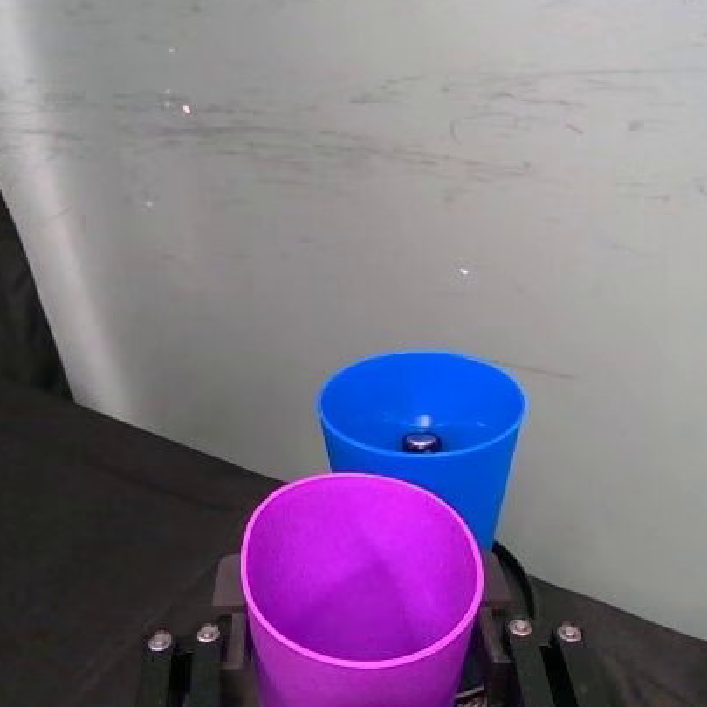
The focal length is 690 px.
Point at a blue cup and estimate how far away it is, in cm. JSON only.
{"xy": [391, 405], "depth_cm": 24.6}
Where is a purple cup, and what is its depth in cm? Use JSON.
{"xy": [362, 573], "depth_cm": 16.2}
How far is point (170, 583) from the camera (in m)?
0.392
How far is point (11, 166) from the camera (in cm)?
97.0
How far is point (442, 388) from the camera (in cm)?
24.6
